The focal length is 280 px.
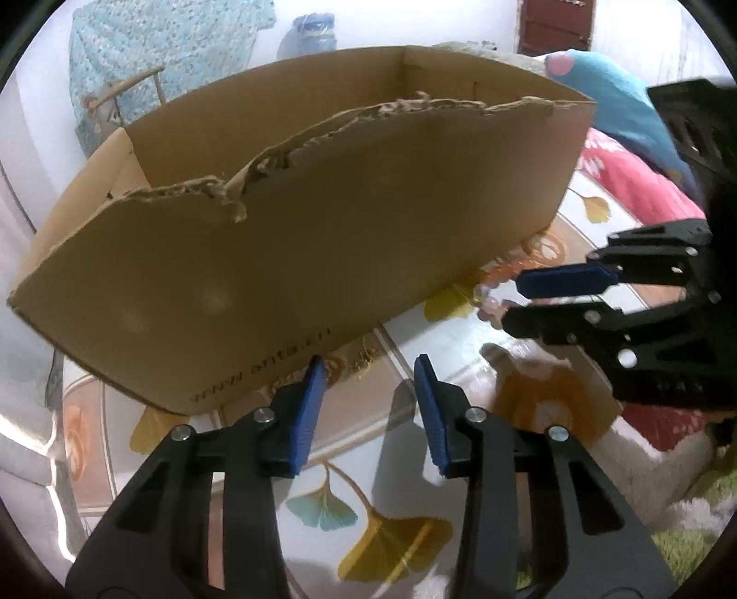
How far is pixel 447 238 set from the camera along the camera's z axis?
4.72 inches

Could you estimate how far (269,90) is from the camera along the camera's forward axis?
195 millimetres

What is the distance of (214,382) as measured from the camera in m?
0.103

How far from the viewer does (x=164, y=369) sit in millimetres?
79

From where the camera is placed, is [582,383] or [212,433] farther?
[582,383]

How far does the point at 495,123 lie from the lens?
0.261 feet

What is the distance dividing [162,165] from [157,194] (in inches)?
8.72

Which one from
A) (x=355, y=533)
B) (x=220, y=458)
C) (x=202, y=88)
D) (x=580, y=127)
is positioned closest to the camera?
(x=220, y=458)

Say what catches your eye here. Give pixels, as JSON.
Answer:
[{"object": "blue-green knitted cloth", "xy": [157, 60]}]

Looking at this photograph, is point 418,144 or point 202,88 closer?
point 418,144

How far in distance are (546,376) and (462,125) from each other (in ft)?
0.413

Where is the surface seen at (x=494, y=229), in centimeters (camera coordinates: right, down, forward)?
(6.7, -3.5, 14.0)

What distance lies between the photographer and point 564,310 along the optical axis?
0.100 meters

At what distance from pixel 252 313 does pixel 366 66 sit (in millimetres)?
273

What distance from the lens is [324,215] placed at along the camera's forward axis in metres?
0.074

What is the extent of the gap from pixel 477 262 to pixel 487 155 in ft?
0.260

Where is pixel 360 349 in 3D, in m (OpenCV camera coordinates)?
(-0.005, 0.028, 0.140)

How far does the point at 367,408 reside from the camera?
0.400ft
